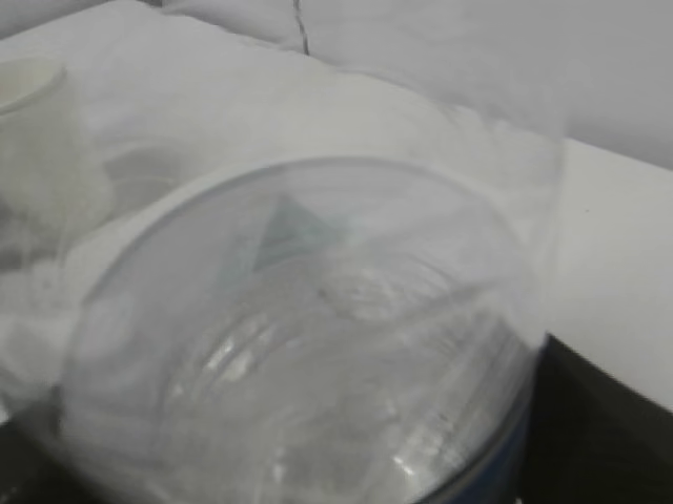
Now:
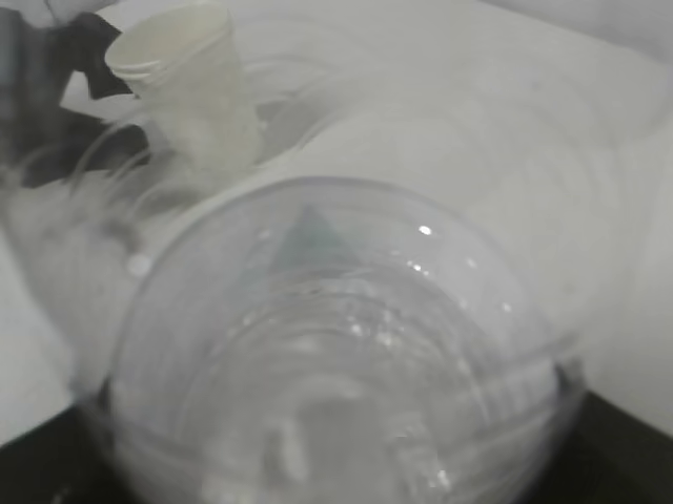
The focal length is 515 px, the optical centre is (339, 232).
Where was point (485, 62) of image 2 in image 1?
[347, 120]
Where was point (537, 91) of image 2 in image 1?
[394, 147]
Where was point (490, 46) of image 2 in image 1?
[352, 105]
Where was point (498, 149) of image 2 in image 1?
[359, 202]
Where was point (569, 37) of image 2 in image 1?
[422, 98]
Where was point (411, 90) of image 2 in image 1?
[277, 146]
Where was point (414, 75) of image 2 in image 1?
[281, 131]
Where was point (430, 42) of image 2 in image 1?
[297, 100]
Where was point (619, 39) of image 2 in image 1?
[465, 101]
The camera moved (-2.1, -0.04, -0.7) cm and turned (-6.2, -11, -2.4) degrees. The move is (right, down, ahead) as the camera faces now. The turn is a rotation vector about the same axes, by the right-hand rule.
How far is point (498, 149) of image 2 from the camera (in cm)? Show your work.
In image 1: (359, 202)
Lens distortion: small
Without the rotation = (359, 202) rotated by (6.2, 11, 2.4) degrees = (463, 147)
Shift in x = 463 - 498 = -35 px
Pixels from centre = 463 - 339 = 124 px
Depth = (focal length * move right - pixels from centre * move ahead) / shift = (515 * (-2.1) - 124 * (-0.7)) / (-35) = (-1081.5 - (-86.8)) / (-35) = -994.7 / (-35) = 28.4 cm
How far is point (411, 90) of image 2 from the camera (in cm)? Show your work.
In image 1: (277, 146)
Lens distortion: small
Without the rotation = (277, 146) rotated by (6.2, 11, 2.4) degrees = (381, 87)
Shift in x = 381 - 411 = -30 px
Pixels from centre = 381 - 339 = 42 px
Depth = (focal length * move right - pixels from centre * move ahead) / shift = (515 * (-2.1) - 42 * (-0.7)) / (-30) = (-1081.5 - (-29.4)) / (-30) = -1052.1 / (-30) = 35.1 cm
